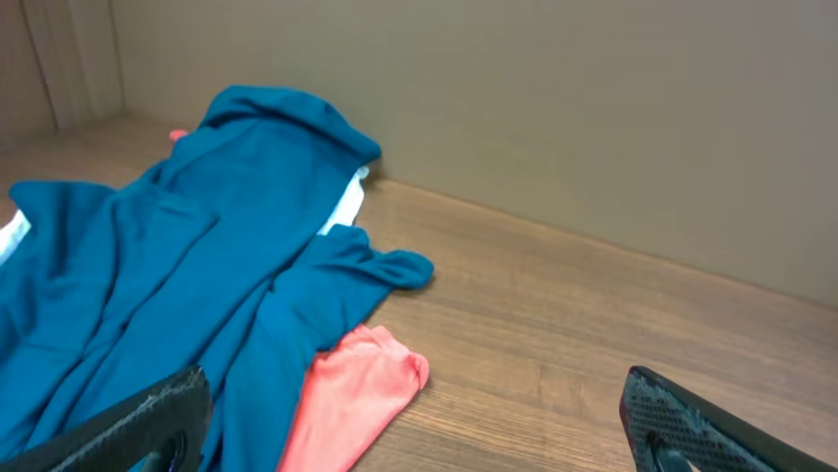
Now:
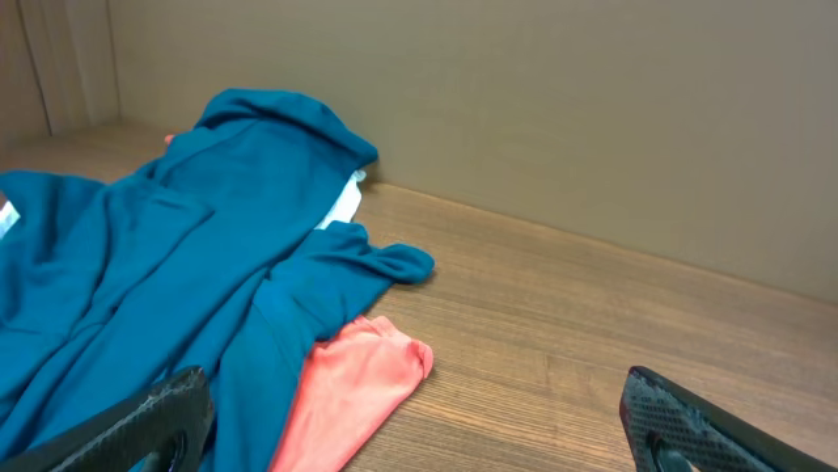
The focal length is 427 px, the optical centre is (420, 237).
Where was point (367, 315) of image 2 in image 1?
[367, 323]
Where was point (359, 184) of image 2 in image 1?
[362, 181]
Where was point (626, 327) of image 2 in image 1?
[620, 333]
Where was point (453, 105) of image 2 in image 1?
[457, 105]
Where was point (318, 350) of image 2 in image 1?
[319, 362]
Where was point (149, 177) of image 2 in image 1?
[155, 182]
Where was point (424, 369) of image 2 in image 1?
[420, 380]
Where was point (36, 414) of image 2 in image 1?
[55, 434]
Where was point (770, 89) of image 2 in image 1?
[778, 96]
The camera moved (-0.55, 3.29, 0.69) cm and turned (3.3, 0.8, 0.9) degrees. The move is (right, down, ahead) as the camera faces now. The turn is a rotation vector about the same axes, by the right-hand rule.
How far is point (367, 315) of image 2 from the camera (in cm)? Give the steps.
In image 1: (367, 323)
Lens distortion: small
Corrected for the turn = (367, 323) rotated by (-3.3, -0.8, -0.9) degrees = (362, 350)
Parallax in y = 350 - 315 = 35 px
Pixels from centre = 350 - 237 = 113 px
Depth = (focal length * move down - pixels from centre * move ahead) / parallax = (427 * 3.29 - 113 * 0.69) / 35 = (1404.83 - 77.97) / 35 = 1326.86 / 35 = 37.9 cm
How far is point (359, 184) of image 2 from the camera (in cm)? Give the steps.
In image 1: (362, 181)
Lens distortion: small
Corrected for the turn = (362, 181) rotated by (-3.3, -0.8, -0.9) degrees = (356, 207)
Parallax in y = 207 - 184 = 23 px
Pixels from centre = 207 - 237 = -30 px
Depth = (focal length * move down - pixels from centre * move ahead) / parallax = (427 * 3.29 - (-30) * 0.69) / 23 = (1404.83 - (-20.7)) / 23 = 1425.53 / 23 = 62.0 cm
